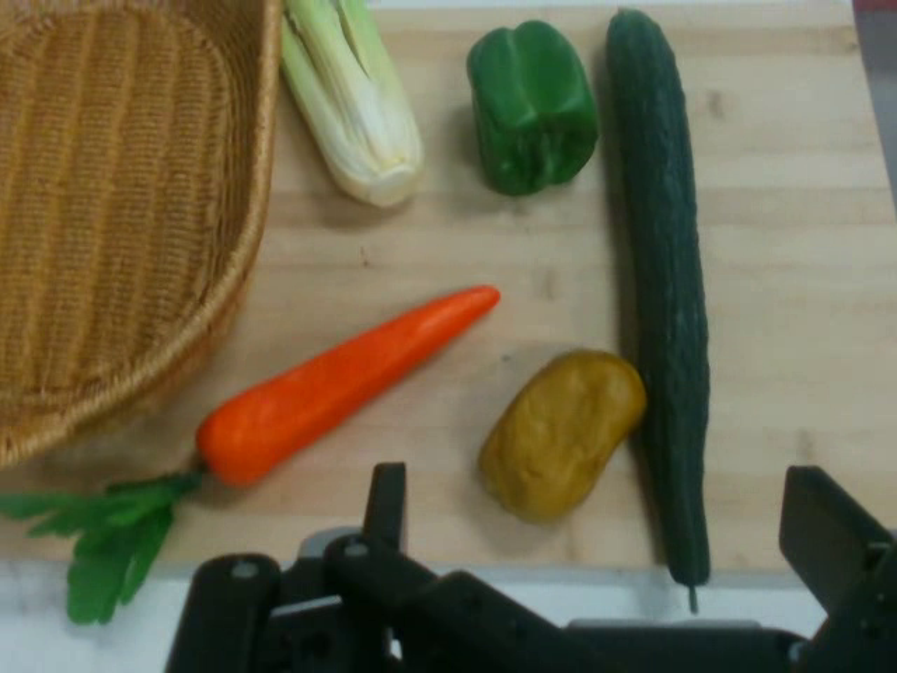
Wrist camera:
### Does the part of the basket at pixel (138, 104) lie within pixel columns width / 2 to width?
no

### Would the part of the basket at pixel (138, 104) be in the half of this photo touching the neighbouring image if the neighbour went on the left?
yes

